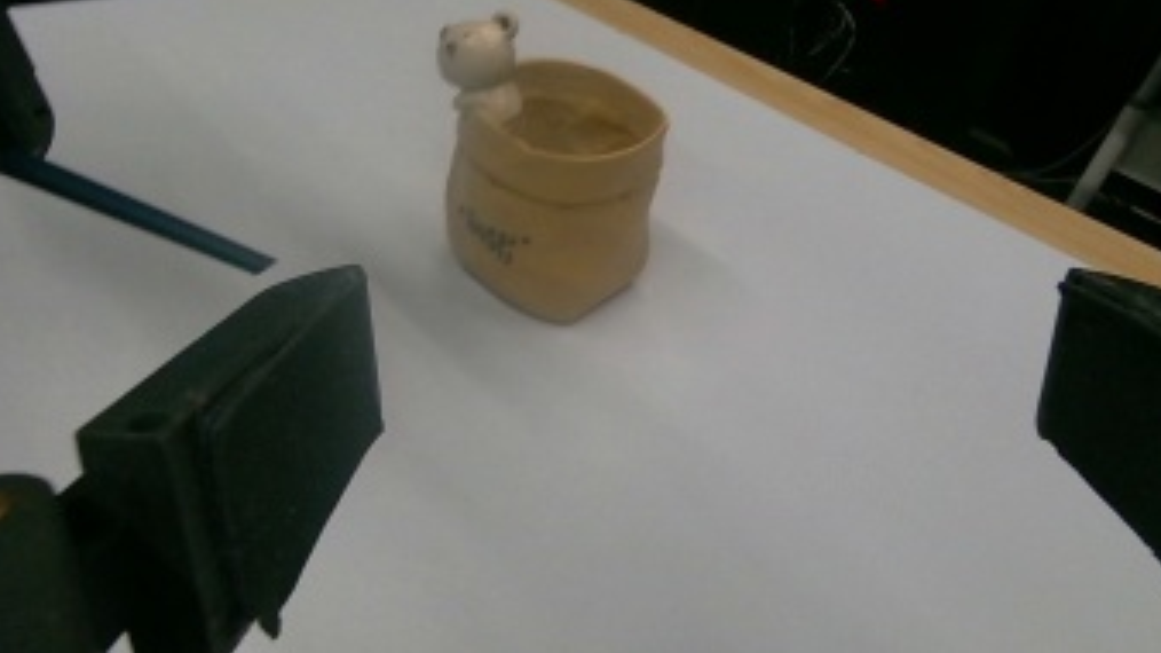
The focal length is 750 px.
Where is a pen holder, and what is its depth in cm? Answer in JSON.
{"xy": [554, 170], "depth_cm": 24.9}
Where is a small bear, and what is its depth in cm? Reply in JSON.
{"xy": [479, 42], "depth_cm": 25.2}
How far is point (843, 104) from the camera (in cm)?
53.9
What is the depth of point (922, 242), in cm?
37.7
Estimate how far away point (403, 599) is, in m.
0.204
